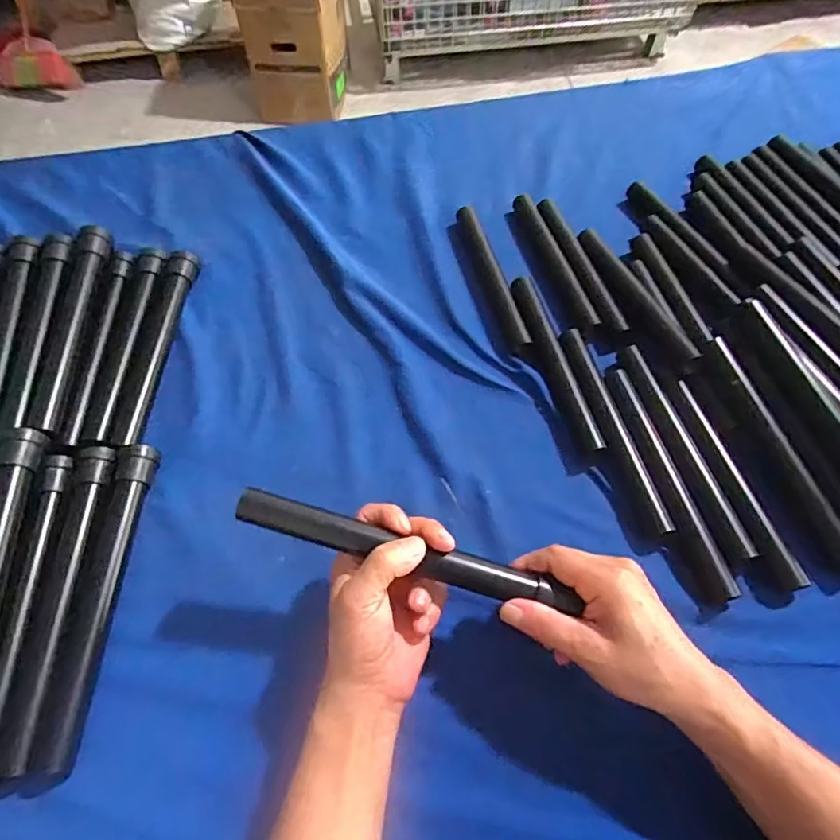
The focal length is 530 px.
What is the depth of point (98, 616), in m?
0.411
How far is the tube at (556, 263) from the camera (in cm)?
60.7
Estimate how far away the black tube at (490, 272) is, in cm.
60.1
